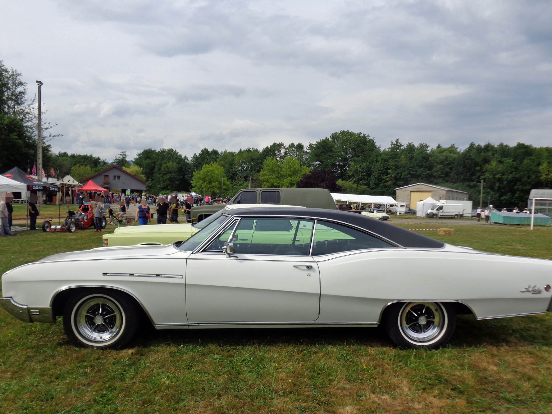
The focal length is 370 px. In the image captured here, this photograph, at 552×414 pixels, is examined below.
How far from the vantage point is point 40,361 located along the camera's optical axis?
3.51 m

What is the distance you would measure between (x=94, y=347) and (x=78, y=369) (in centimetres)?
39

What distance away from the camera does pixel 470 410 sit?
2783mm

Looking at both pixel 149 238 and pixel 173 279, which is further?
pixel 149 238

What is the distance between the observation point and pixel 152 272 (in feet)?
11.8

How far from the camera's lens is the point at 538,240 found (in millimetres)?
16386

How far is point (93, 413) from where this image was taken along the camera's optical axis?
106 inches

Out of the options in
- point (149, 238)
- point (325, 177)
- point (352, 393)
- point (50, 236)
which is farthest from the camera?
point (325, 177)

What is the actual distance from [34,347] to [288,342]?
2626mm

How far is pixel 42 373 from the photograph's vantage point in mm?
3284

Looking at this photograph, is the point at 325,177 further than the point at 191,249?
Yes

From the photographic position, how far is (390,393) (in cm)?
300

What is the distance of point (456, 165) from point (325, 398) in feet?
268

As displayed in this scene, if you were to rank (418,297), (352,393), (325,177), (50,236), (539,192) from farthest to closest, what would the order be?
(325,177) → (539,192) → (50,236) → (418,297) → (352,393)

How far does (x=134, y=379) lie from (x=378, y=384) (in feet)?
6.72

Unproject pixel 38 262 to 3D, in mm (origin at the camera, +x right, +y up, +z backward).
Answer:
(-2385, -562, -3757)

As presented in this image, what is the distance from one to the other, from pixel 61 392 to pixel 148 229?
3754mm

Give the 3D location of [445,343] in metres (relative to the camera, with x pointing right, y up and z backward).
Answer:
(1.70, -1.37, -3.75)

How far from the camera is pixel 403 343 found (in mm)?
3724

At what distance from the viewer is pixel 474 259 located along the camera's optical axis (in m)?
3.63

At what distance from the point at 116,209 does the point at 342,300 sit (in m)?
28.8

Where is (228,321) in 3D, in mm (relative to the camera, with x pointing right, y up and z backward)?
(-460, -1111, -3621)

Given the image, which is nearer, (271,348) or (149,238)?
(271,348)
